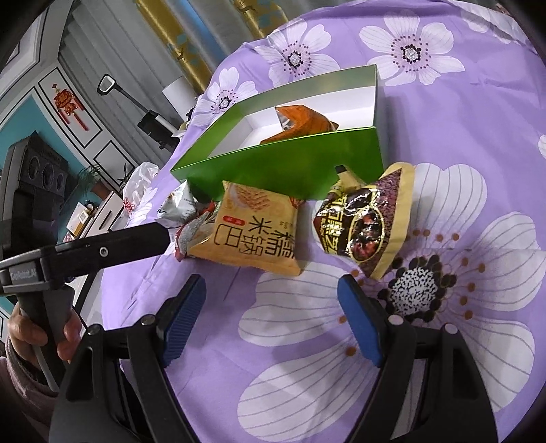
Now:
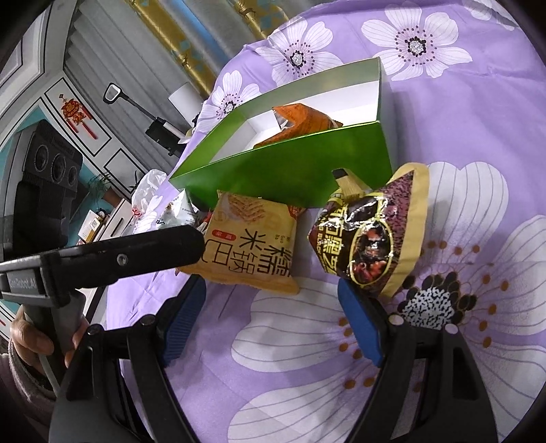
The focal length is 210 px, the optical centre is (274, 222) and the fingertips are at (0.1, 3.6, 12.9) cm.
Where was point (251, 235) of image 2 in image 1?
[258, 221]
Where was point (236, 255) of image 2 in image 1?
[246, 238]
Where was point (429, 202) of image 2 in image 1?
[414, 197]
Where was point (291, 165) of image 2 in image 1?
[294, 161]
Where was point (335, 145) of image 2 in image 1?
[334, 145]
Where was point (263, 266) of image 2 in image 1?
[271, 248]
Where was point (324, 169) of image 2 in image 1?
[323, 165]
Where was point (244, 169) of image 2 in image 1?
[248, 163]
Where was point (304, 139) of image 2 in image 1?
[306, 139]
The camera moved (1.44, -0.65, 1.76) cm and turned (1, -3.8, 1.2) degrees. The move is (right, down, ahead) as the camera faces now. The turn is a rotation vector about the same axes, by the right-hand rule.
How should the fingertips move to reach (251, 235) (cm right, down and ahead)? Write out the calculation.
Match in image 1: (258, 221)
Lens distortion: small
Corrected for the turn = (258, 221) rotated by (-1, 3.8, -1.2) degrees = (272, 225)
Shift in x = 272 - 251 = 21 px
Pixels from centre = 272 - 274 = -2 px
Depth = (focal length * move right - pixels from centre * move ahead) / shift = (210 * 1.44 - (-2) * 1.76) / 21 = (302.4 - (-3.52)) / 21 = 305.92 / 21 = 14.6 cm
Right of the camera = (x - centre x) * depth / focal length = (251 - 274) * 14.6 / 210 = -1.6 cm
Down from the camera = (y - centre y) * depth / focal length = (235 - 222) * 14.6 / 210 = 0.9 cm
From the fingertips = (right, down, depth) - fingertips = (-1.6, 0.9, 14.6) - (0.1, 3.6, 12.9) = (-1.7, -2.7, 1.7) cm
Would the fingertips close on that exact spot? no
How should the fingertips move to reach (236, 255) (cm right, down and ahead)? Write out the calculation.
Match in image 1: (246, 238)
Lens distortion: small
Corrected for the turn = (246, 238) rotated by (-1, 3.8, -1.2) degrees = (260, 242)
Shift in x = 260 - 236 = 24 px
Pixels from centre = 260 - 274 = -14 px
Depth = (focal length * move right - pixels from centre * move ahead) / shift = (210 * 1.44 - (-14) * 1.76) / 24 = (302.4 - (-24.64)) / 24 = 327.04 / 24 = 13.6 cm
Right of the camera = (x - centre x) * depth / focal length = (236 - 274) * 13.6 / 210 = -2.5 cm
Down from the camera = (y - centre y) * depth / focal length = (255 - 222) * 13.6 / 210 = 2.1 cm
From the fingertips = (right, down, depth) - fingertips = (-2.5, 2.1, 13.6) - (0.1, 3.6, 12.9) = (-2.6, -1.5, 0.7) cm
Would the fingertips close on that exact spot? maybe
